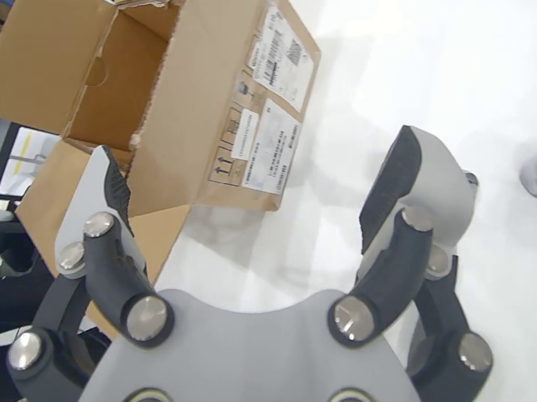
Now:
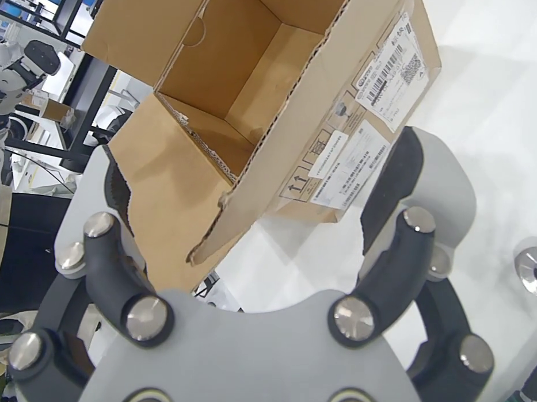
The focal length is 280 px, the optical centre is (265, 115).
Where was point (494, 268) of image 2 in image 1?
hidden
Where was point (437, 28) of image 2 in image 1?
[309, 24]
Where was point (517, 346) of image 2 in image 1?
hidden
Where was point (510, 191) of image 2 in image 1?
[386, 132]
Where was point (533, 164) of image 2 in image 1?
[397, 106]
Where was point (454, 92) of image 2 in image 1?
[331, 69]
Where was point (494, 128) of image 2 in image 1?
[364, 88]
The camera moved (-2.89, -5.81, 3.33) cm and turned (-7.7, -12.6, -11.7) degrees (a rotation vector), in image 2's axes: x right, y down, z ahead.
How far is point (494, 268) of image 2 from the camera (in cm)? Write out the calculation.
Match in image 1: hidden, so can't triangulate
Depth by eye: about 24.8 cm
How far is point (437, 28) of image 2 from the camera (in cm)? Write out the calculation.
Match in image 1: (309, 24)
Lens distortion: too large to triangulate
Depth by eye: about 34.8 cm
